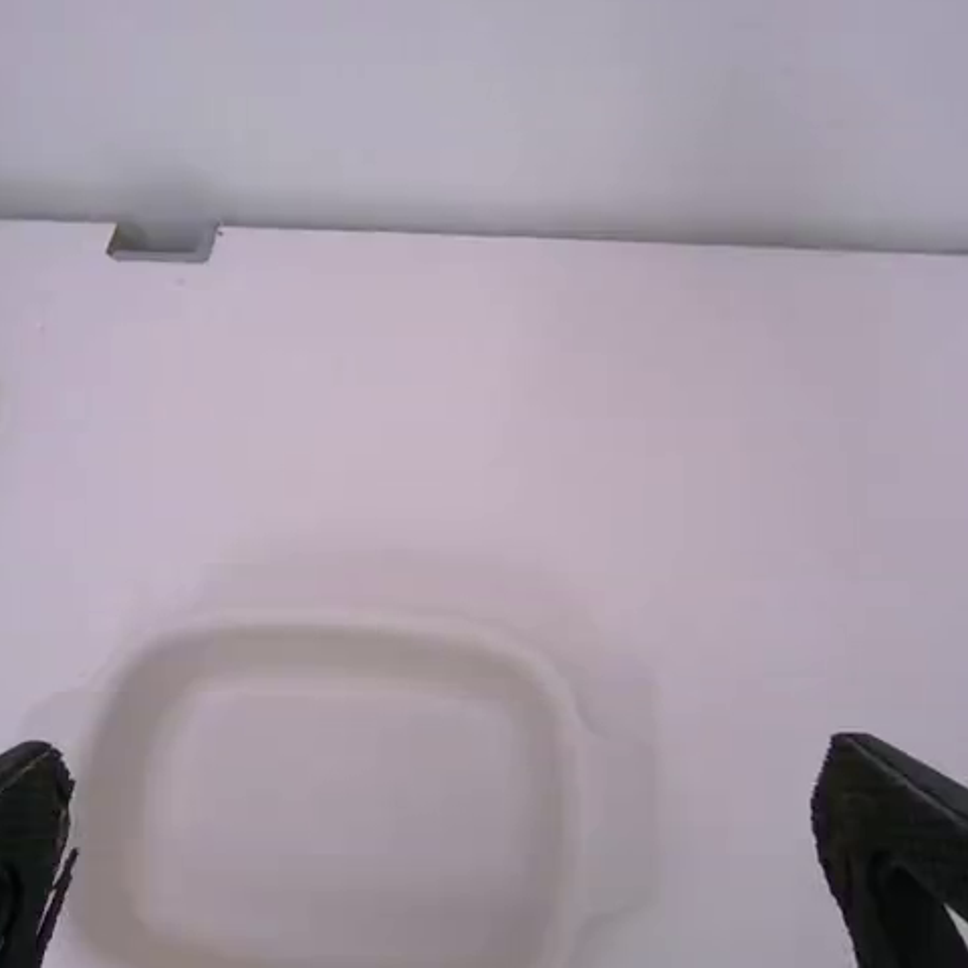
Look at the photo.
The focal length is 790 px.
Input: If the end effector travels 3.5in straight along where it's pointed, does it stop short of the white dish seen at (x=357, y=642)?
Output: yes
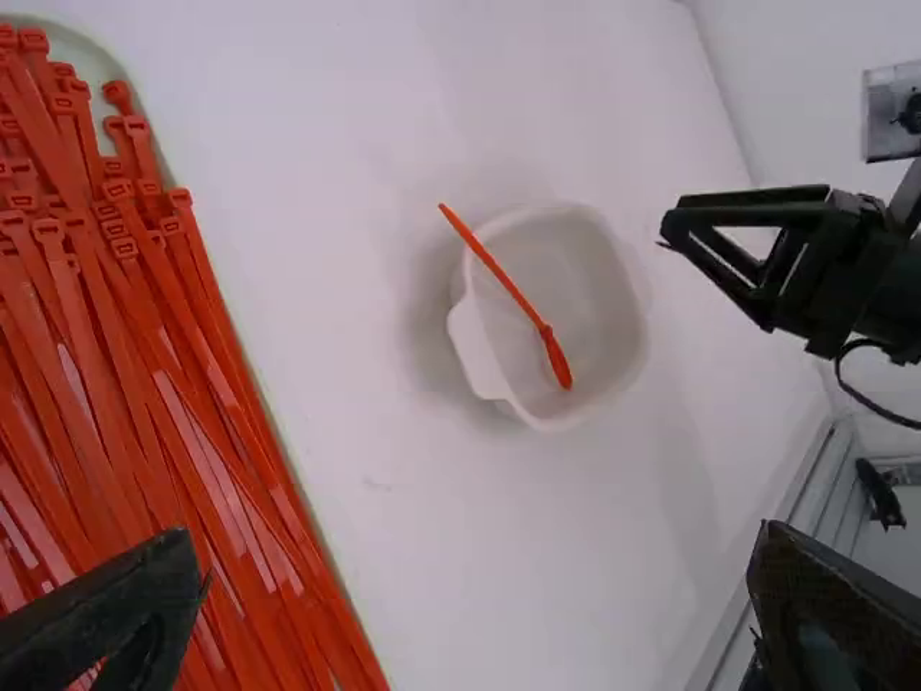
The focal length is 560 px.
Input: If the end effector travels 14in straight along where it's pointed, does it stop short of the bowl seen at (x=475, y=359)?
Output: no
